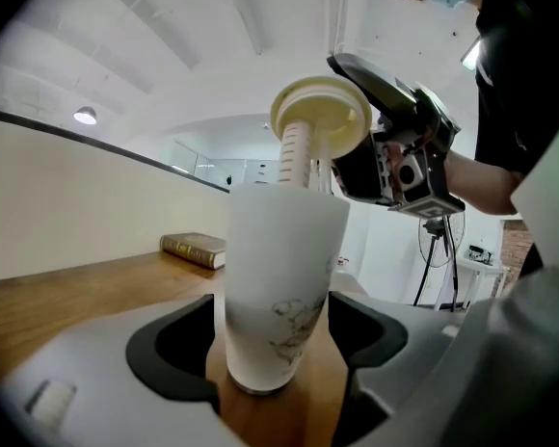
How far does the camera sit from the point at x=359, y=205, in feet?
approximately 5.8 ft
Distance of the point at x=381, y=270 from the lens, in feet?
approximately 4.6 ft
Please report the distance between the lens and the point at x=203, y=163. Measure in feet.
approximately 12.3 ft
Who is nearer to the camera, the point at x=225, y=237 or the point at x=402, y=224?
the point at x=225, y=237
